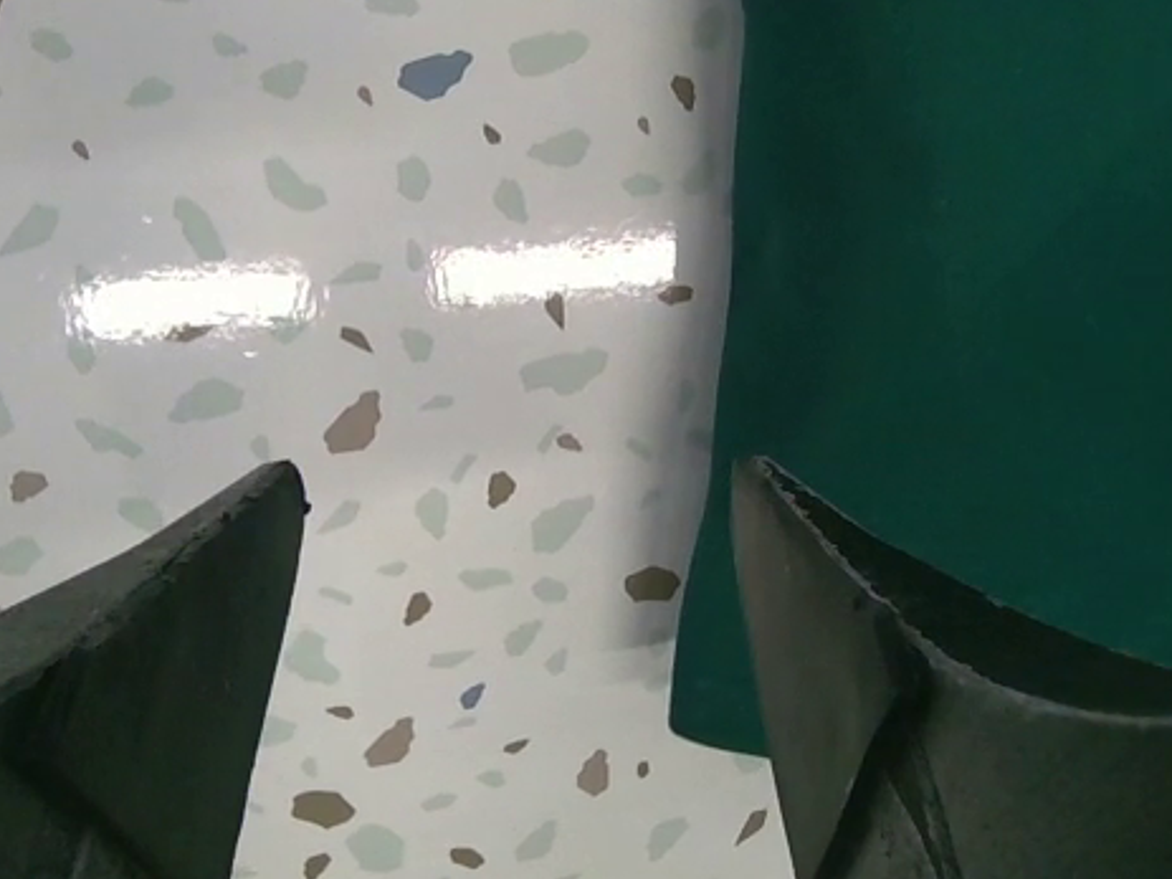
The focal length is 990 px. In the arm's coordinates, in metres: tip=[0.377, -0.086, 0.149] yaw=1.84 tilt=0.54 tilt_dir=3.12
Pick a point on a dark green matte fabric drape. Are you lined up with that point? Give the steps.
Dark green matte fabric drape: at (1049, 325)
Spot straight below the gripper: (456, 242)
Offset right in the picture ≈ 0.149 m
Offset up in the picture ≈ -0.014 m
Picture right, in the arm's axes = (cos(yaw), sin(yaw)) = (cos(1.84), sin(1.84)) = (-0.266, 0.964)
Picture up, in the arm's axes = (-sin(yaw), cos(yaw)) = (-0.964, -0.266)
Move = offset right * picture right + offset up * picture up = 0.149 * (-0.266, 0.964) + (-0.014) * (-0.964, -0.266) = (-0.026, 0.147) m
Target = tip + move = (0.377, -0.086) + (-0.026, 0.147) = (0.351, 0.061) m
Distance to move = sqrt((-0.026)^2 + 0.147^2) = 0.149 m
Lined up (within 0.02 m)? 0.149 >= 0.02, so no
